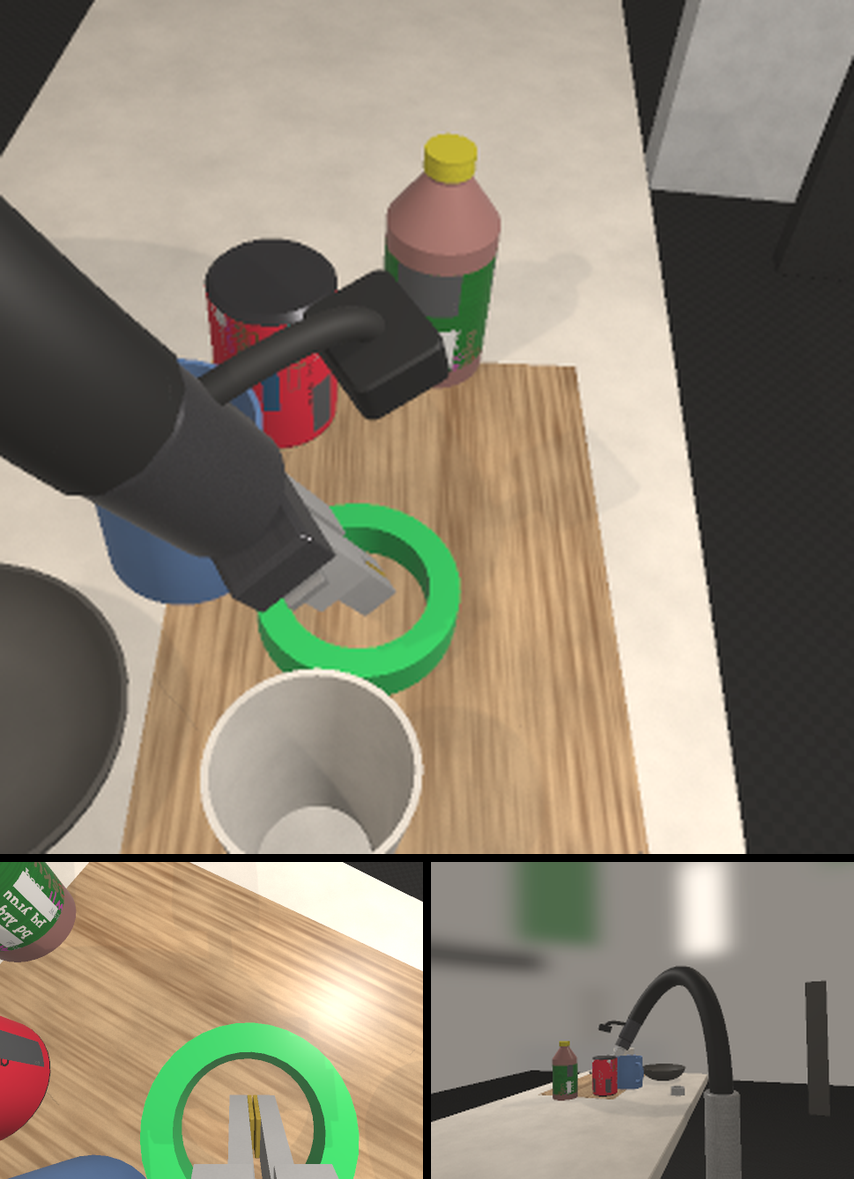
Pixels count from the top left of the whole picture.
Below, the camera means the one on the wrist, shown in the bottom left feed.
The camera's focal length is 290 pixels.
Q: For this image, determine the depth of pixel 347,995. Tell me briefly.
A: The depth of pixel 347,995 is 0.183 meters.
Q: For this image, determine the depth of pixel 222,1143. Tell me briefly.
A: The depth of pixel 222,1143 is 0.166 meters.
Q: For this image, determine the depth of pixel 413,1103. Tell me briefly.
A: The depth of pixel 413,1103 is 0.162 meters.
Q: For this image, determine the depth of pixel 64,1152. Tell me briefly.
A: The depth of pixel 64,1152 is 0.173 meters.
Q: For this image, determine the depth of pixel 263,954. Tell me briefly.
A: The depth of pixel 263,954 is 0.197 meters.
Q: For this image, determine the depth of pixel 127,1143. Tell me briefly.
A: The depth of pixel 127,1143 is 0.171 meters.
